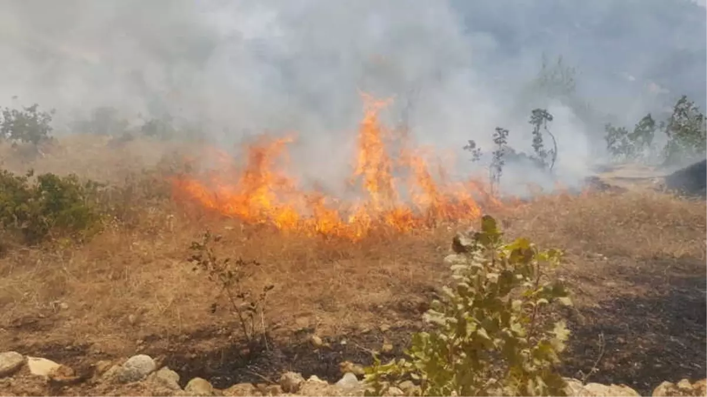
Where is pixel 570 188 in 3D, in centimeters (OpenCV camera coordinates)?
(775, -36, 1623)

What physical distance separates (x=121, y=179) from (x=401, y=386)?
449 inches

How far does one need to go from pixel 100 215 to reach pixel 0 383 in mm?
4235

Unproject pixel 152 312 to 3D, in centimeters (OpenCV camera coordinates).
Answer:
(-241, 136, 544)

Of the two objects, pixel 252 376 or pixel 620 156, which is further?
pixel 620 156

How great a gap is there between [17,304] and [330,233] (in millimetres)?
4460

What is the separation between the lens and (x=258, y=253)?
23.2ft

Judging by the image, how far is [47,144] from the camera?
1623 cm

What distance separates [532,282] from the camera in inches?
78.0

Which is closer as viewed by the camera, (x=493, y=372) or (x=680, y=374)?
(x=493, y=372)

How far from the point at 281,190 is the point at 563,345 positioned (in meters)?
8.04

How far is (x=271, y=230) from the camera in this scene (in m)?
8.00

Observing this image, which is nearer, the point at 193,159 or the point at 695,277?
the point at 695,277

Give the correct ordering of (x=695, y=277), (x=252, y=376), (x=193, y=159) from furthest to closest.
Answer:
(x=193, y=159), (x=695, y=277), (x=252, y=376)

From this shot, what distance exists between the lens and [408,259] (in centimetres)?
731

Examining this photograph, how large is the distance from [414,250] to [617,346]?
133 inches

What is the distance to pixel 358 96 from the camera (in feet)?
43.3

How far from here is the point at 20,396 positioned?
376cm

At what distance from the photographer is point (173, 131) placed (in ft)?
67.8

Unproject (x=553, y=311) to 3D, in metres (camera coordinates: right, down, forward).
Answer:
(2.50, 1.41, 5.69)

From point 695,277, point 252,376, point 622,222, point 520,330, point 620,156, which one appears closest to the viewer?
point 520,330

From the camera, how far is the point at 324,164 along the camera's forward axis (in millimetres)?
12172

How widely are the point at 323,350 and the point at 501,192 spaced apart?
34.9 feet
